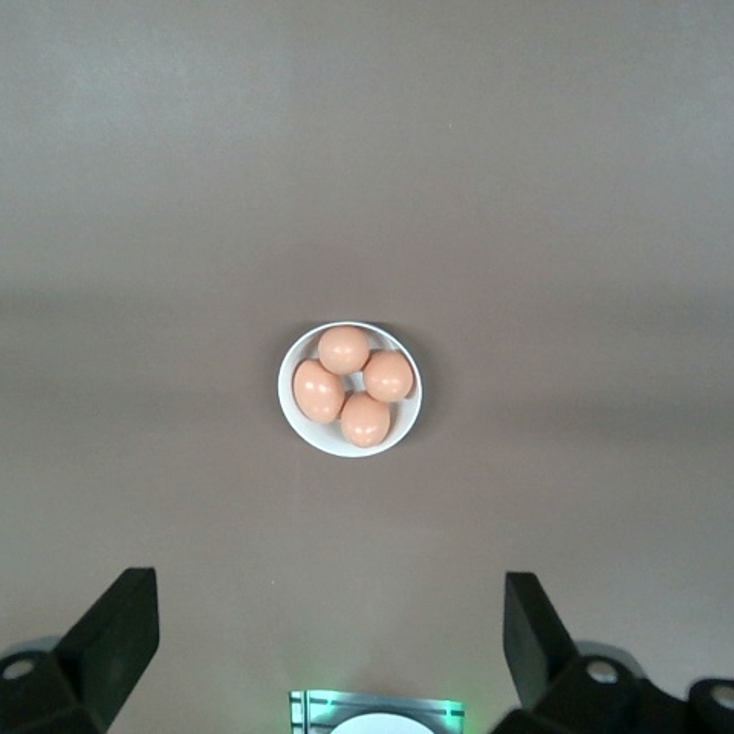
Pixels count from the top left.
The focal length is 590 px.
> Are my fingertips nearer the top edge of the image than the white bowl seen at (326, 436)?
No.
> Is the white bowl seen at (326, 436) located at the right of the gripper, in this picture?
No.
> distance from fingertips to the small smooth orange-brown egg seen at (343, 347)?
31.7 centimeters.
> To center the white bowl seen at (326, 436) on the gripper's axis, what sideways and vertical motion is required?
Left 2.8 centimeters and down 3.9 centimeters.
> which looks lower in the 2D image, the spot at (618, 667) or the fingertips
The spot at (618, 667).
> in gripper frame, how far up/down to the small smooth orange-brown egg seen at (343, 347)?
Up 4.1 centimeters.
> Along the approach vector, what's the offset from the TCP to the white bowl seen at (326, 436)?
35.0 centimeters.
